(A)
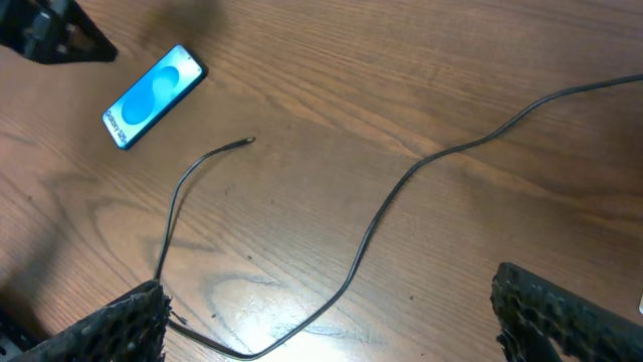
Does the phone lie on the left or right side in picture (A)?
left
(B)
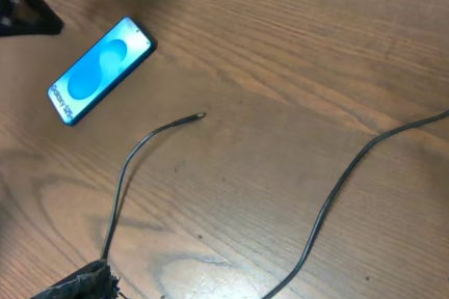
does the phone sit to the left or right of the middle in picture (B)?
left
